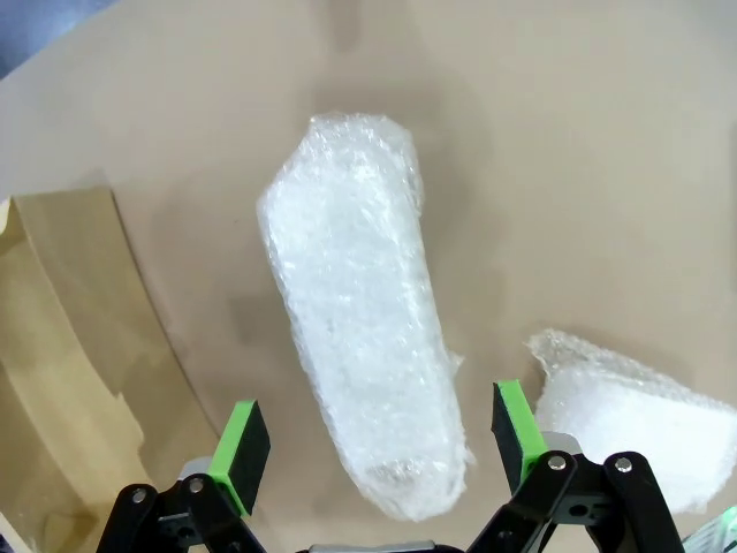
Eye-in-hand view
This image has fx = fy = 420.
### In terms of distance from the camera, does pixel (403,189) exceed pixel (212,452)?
no

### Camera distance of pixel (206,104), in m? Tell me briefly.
About 0.211m.

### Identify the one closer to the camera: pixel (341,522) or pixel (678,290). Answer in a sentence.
Pixel (678,290) is in front.

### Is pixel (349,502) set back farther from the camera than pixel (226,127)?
yes

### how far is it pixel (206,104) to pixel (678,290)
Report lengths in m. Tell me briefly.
Roughly 0.329m in a straight line.

